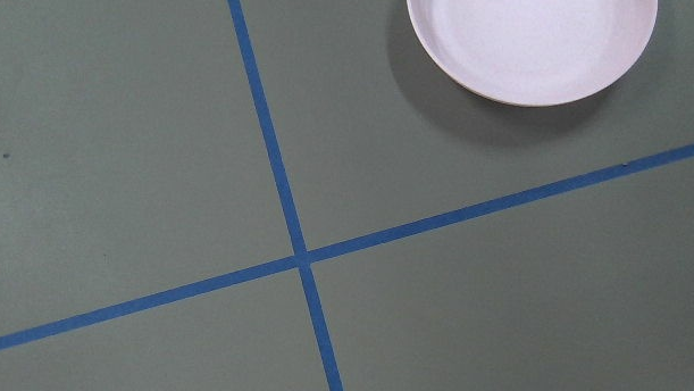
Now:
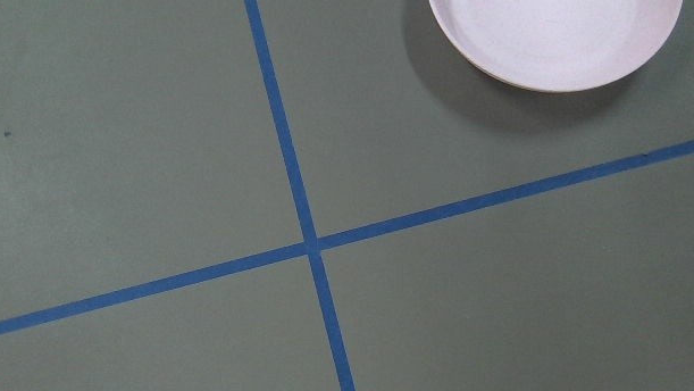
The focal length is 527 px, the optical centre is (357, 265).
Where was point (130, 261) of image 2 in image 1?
[126, 277]
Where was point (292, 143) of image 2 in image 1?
[282, 160]
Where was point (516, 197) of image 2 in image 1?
[499, 208]
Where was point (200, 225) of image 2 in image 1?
[193, 240]
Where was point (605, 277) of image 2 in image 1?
[588, 285]
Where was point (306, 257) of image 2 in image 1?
[296, 270]
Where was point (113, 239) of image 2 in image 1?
[109, 255]
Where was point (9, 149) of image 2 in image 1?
[9, 170]
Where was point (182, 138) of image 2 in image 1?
[175, 156]
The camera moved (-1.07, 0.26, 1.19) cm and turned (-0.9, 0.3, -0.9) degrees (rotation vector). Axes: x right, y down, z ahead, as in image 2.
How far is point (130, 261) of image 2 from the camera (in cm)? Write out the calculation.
In image 1: (126, 277)
Lens distortion: small
Without the rotation = (126, 277) rotated by (0.9, -0.3, 0.9) degrees = (123, 265)
Shift in x = 123 − 130 = -7 px, too small to triangulate
Depth by eye ≈ 40.4 cm
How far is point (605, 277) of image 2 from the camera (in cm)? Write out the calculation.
In image 1: (588, 285)
Lens distortion: small
Without the rotation = (588, 285) rotated by (0.9, -0.3, 0.9) degrees = (584, 280)
Shift in x = 584 − 605 = -21 px
Pixels from centre = 584 − 357 = 227 px
Depth = (focal length × move right − pixels from centre × move ahead) ÷ shift = (527 × (-1.07) − 227 × 1.19) ÷ (-21) = (-563.89 − 270.13) ÷ (-21) = -834.02 ÷ (-21) = 39.7 cm
